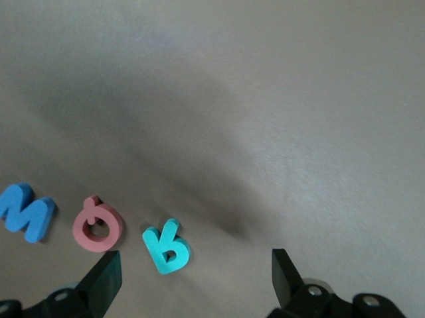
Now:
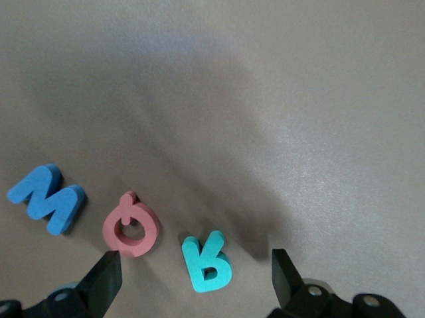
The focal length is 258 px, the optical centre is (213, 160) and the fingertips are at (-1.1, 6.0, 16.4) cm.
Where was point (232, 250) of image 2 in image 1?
[188, 232]
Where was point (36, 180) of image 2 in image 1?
[9, 198]
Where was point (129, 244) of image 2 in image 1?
[98, 241]
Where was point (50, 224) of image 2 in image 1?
[27, 234]
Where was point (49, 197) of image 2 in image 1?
[23, 211]
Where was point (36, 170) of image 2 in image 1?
[8, 189]
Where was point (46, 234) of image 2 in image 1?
[24, 243]
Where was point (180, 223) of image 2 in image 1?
[140, 216]
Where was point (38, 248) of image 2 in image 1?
[20, 256]
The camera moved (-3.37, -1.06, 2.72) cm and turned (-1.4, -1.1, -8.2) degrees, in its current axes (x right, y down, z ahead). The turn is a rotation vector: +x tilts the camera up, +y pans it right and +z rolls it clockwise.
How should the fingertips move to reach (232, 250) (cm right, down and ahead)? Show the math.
In image 1: (188, 232)
Lens distortion: small
Without the rotation = (188, 232) rotated by (1.4, 1.1, 8.2) degrees = (184, 221)
Parallax in x = 184 - 232 = -48 px
Pixels from centre = 184 - 213 = -29 px
Depth = (focal length × move right - pixels from centre × move ahead) / parallax = (258 × (-3.37) - (-29) × 2.72) / (-48) = (-869.46 - (-78.88)) / (-48) = -790.58 / (-48) = 16.5 cm
Right of the camera = (x - centre x) × depth / focal length = (232 - 213) × 16.5 / 258 = 1.2 cm
Down from the camera = (y - centre y) × depth / focal length = (250 - 160) × 16.5 / 258 = 5.8 cm
Offset = (right, down, depth) - fingertips = (1.2, 5.8, 16.5) - (-1.1, 6.0, 16.4) = (2.3, -0.2, 0.1) cm
If I closed now, would that point be between the fingertips? maybe
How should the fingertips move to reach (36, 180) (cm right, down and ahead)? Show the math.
In image 1: (9, 198)
Lens distortion: small
Without the rotation = (9, 198) rotated by (1.4, 1.1, 8.2) degrees = (14, 162)
Parallax in x = 14 - 36 = -22 px
Pixels from centre = 14 - 213 = -199 px
Depth = (focal length × move right - pixels from centre × move ahead) / parallax = (258 × (-3.37) - (-199) × 2.72) / (-22) = (-869.46 - (-541.28)) / (-22) = -328.18 / (-22) = 14.9 cm
Right of the camera ≈ -10.4 cm
Down from the camera ≈ 1.2 cm
Offset = (right, down, depth) - fingertips = (-10.4, 1.2, 14.9) - (-1.1, 6.0, 16.4) = (-9.3, -4.8, -1.5) cm
If I closed now, would that point be between the fingertips? no
